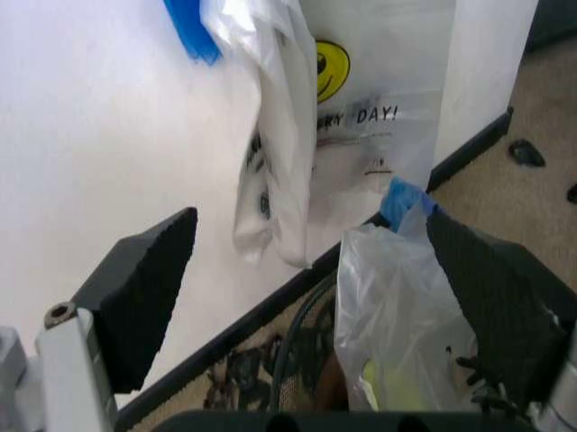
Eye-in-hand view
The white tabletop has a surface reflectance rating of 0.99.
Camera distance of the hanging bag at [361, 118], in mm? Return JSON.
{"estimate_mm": 384}
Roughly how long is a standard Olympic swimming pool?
50 metres
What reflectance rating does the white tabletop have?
The white tabletop has a reflectance rating of 0.99.
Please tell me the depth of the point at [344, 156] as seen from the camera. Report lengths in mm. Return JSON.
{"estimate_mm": 419}
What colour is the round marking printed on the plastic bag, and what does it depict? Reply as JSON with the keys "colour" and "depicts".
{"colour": "yellow", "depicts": "smiley face"}
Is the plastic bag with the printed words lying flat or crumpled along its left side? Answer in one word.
Crumpled
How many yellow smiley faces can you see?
Just one
